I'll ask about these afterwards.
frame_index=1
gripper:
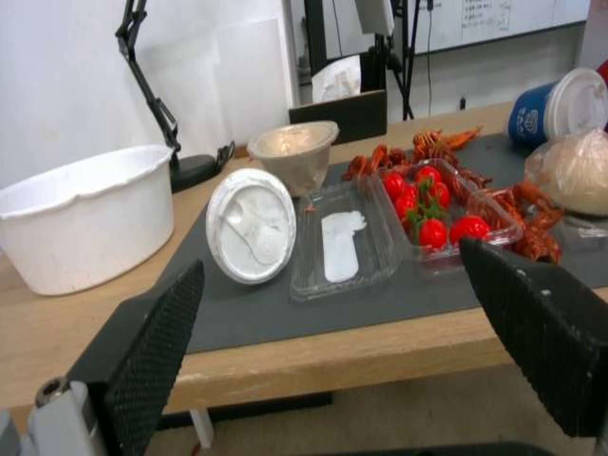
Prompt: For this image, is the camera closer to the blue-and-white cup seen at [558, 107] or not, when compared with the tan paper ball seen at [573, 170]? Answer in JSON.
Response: {"value": false}

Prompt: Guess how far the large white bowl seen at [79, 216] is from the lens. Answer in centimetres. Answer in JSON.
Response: {"value_cm": 33.9}

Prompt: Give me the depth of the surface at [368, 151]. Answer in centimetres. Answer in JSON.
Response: {"value_cm": 64.8}

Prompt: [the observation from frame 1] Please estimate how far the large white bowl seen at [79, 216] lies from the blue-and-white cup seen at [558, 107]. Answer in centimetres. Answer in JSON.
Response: {"value_cm": 61.4}

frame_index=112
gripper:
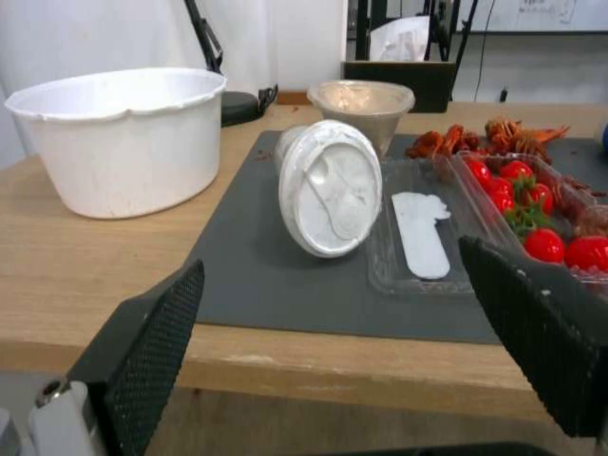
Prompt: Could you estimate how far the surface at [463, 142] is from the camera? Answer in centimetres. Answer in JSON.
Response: {"value_cm": 43.0}

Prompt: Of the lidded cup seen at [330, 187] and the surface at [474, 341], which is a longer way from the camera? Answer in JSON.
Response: {"value": "lidded cup seen at [330, 187]"}

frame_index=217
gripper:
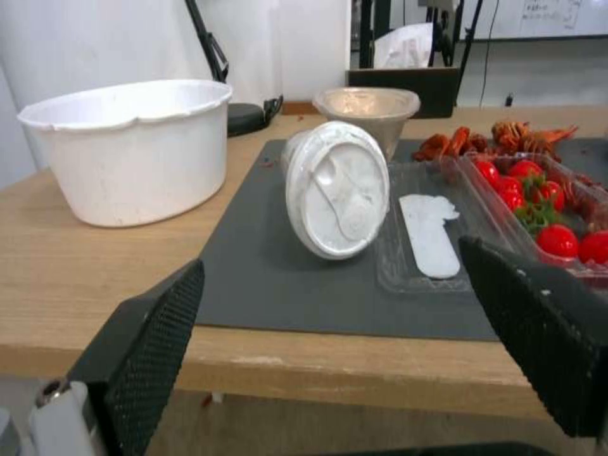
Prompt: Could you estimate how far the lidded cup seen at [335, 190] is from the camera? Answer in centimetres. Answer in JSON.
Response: {"value_cm": 24.2}

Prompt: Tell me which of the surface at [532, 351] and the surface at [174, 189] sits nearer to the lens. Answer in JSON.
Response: {"value": "surface at [532, 351]"}

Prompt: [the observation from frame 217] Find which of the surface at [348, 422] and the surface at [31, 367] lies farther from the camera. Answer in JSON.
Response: {"value": "surface at [348, 422]"}

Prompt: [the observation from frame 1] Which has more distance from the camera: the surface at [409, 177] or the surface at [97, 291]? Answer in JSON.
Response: {"value": "surface at [409, 177]"}

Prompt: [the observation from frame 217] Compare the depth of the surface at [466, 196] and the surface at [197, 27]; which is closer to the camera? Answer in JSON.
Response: {"value": "surface at [466, 196]"}

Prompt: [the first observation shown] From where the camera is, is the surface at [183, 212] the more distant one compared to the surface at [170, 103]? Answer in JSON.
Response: {"value": false}

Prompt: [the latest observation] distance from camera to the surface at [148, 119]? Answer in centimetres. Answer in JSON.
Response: {"value_cm": 29.0}

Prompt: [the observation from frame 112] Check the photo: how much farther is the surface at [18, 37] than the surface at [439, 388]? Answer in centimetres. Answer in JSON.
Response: {"value_cm": 59.0}

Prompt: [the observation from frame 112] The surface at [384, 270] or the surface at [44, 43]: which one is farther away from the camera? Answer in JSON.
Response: {"value": "surface at [44, 43]"}

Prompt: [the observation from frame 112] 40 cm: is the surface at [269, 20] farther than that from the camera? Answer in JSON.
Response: {"value": true}

